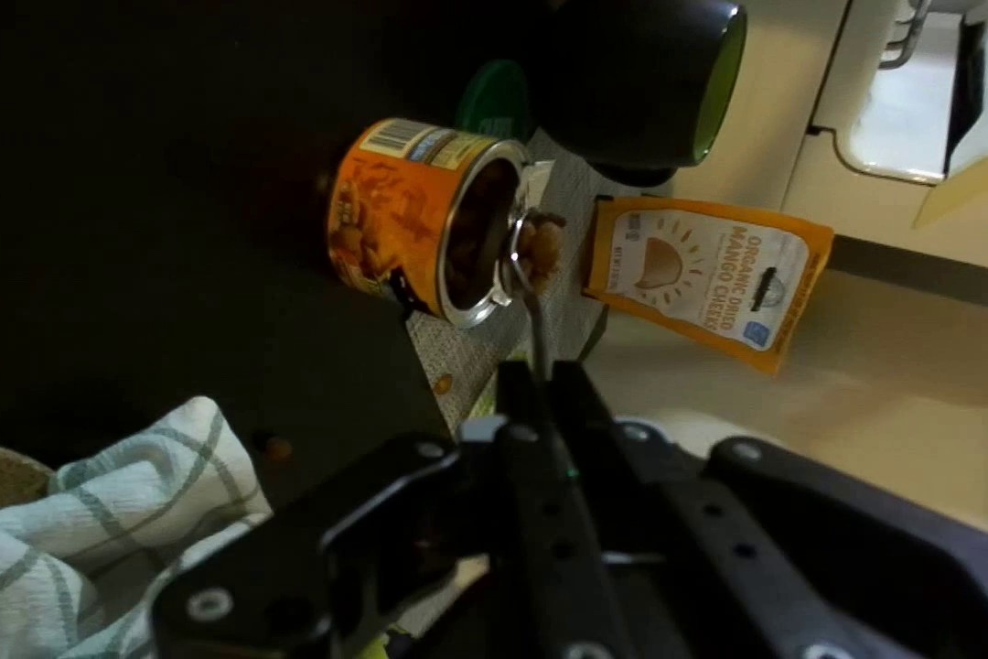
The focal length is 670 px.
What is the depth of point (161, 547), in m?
0.229
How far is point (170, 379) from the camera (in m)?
0.252
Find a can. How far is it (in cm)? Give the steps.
Position in the image: (429, 186)
Edges: (409, 307), (443, 127)
Span in pixels = √((443 - 409)² + (307 - 127)²) = 183 px
True span ≈ 7.9 cm
Depth = focal length · true span / span in pixels = 670 · 7.9 / 183 = 28.9 cm
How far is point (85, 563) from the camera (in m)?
0.206
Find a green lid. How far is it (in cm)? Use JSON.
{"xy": [494, 113], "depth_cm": 38.6}
